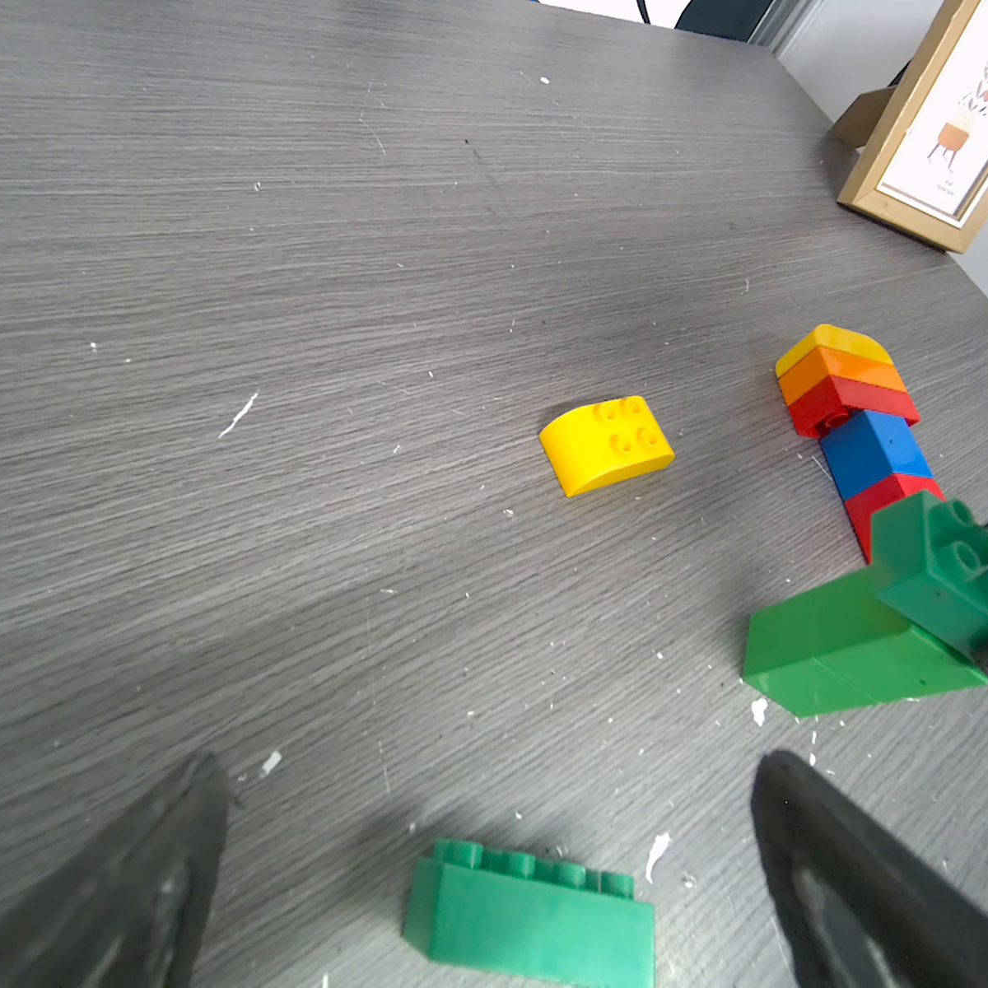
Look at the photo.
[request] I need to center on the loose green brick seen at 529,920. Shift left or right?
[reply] With respect to the fingers, the loose green brick seen at 529,920 is located on the right.
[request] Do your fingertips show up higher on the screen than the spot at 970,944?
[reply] Yes.
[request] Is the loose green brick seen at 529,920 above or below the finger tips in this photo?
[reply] The loose green brick seen at 529,920 appears below the finger tips in the photo.
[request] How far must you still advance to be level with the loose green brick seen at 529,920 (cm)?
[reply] The remaining forward travel before the fingers are even with the loose green brick seen at 529,920 is 1.6cm.
